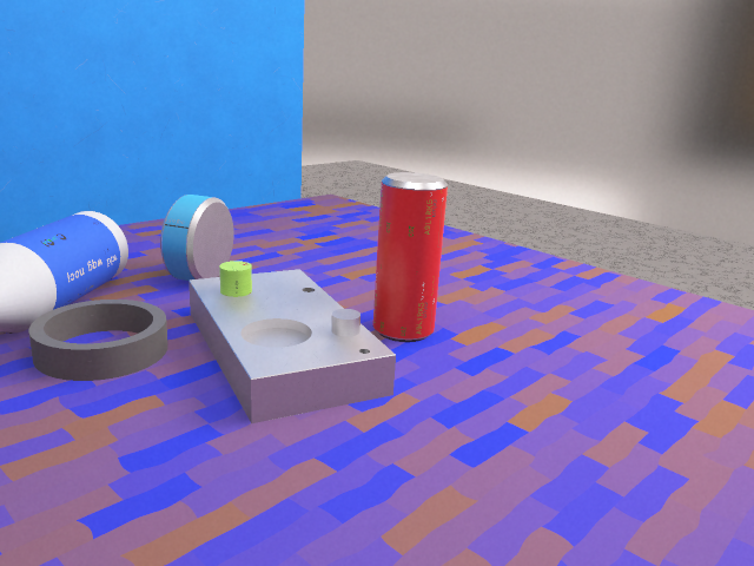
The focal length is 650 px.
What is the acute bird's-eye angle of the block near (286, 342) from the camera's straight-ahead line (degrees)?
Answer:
Approx. 27°.
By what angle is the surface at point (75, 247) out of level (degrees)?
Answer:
Approx. 51°.
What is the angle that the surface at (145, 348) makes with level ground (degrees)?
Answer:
Approx. 90°.
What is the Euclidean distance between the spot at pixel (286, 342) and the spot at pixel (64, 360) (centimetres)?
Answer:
Approx. 15.2 cm.
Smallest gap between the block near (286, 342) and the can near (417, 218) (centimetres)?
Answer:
Approx. 3.4 cm.
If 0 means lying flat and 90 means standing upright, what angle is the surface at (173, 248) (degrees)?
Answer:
Approx. 88°.
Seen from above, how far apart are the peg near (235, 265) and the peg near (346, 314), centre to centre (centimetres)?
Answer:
Approx. 11.8 cm.
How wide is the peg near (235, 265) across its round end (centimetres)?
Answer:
Approx. 2.6 cm.
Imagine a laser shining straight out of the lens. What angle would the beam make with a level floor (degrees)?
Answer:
Approx. 20°.
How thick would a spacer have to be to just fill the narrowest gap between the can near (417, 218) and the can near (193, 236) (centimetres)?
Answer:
Approx. 17.9 cm.
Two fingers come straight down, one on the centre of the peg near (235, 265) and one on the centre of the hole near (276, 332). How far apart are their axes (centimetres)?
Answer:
Approx. 9.0 cm.
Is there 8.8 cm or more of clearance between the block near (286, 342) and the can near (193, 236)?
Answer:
No.
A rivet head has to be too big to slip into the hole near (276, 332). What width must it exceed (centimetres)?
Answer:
Approx. 5.1 cm.
